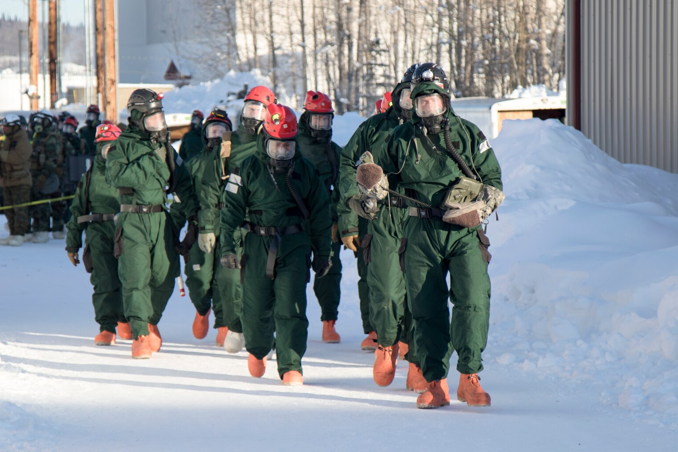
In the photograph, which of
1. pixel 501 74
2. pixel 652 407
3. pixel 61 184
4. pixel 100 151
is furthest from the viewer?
pixel 501 74

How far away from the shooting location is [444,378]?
1098 centimetres

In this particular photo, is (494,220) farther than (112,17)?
No

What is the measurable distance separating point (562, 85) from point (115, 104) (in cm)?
1541

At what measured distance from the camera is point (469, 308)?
417 inches

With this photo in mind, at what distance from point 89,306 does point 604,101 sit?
42.5 feet

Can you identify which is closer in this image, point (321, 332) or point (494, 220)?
point (321, 332)

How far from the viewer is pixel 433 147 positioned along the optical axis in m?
10.8

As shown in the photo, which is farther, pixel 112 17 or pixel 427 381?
pixel 112 17

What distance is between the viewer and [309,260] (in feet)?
41.7

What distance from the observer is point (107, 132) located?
1632 centimetres

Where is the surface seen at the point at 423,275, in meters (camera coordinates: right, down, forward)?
(0.51, 0.30, 10.80)

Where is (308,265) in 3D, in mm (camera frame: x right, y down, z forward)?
(-219, 281, 12623)

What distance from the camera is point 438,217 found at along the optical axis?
10.7 meters

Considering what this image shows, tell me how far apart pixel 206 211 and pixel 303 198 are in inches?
101

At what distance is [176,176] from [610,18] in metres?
15.7

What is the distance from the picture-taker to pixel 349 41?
66117mm

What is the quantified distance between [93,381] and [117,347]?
2833mm

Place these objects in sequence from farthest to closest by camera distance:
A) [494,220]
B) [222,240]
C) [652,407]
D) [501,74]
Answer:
[501,74], [494,220], [222,240], [652,407]

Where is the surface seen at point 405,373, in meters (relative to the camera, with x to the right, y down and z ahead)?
(0.49, 1.09, 13.20)

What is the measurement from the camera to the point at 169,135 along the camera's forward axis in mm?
14851

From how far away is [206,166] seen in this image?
15.6m

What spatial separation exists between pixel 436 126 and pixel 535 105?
958 inches
